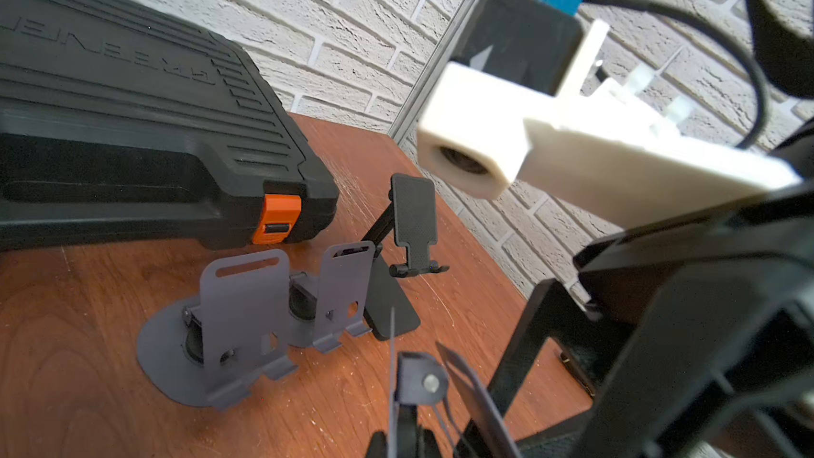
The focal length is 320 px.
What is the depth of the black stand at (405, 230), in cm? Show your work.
Actual span ≈ 16.6 cm
Edge pixels: (404, 174), (407, 332)
Span in the image = √((407 - 404)² + (332 - 174)²) = 158 px
Depth = focal length · actual span / span in the image = 320 · 16.6 / 158 = 33.6 cm
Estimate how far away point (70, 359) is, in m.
0.193
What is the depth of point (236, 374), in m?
0.207
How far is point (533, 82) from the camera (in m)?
0.094
